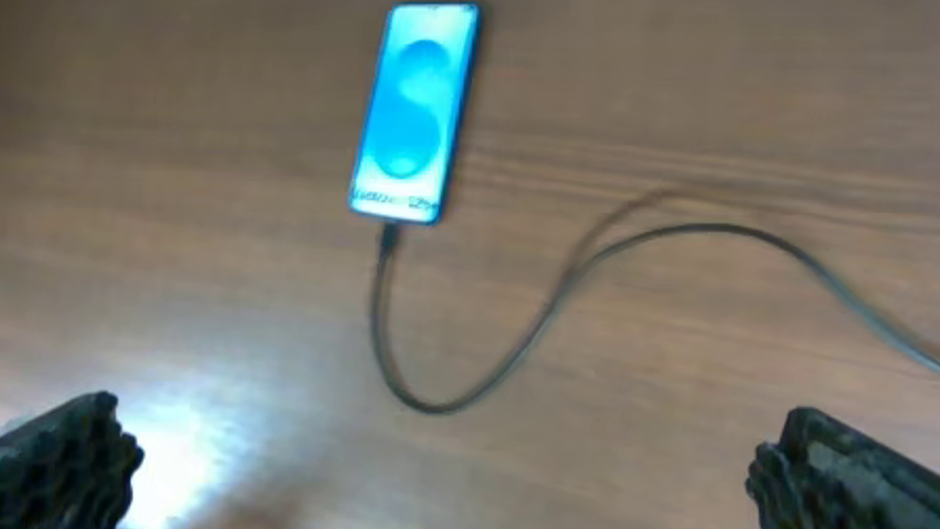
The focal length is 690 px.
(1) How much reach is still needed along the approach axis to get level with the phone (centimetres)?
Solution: approximately 37.8 centimetres
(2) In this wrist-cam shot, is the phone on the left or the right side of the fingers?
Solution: left
